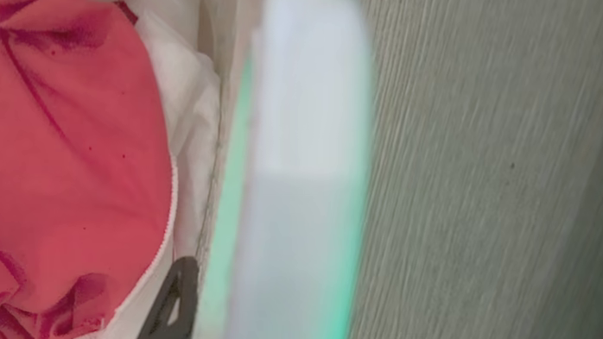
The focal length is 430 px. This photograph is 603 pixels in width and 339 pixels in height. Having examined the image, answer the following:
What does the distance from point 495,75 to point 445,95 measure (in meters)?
0.020

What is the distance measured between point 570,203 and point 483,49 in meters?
0.073

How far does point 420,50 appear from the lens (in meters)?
0.189

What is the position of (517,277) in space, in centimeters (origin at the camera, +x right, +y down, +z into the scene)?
(9.1, 4.7, 20.3)

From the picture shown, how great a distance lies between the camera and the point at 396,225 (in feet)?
0.652

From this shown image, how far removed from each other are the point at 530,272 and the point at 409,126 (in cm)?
8.1

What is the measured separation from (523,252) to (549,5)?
0.325 ft

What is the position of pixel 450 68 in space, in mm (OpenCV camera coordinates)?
(58, -40, 190)

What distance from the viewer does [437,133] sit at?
0.636 feet

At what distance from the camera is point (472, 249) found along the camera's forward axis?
20.1 centimetres

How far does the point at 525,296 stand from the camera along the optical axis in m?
0.204

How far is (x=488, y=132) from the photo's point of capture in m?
0.194

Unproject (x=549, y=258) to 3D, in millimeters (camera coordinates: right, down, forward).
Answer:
(102, 38, 202)

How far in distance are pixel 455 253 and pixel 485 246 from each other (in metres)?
0.012

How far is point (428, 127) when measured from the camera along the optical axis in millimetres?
193

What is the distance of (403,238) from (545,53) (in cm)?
9.1

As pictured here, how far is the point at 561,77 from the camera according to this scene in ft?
0.630

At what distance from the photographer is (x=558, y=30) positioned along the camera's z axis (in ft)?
0.623
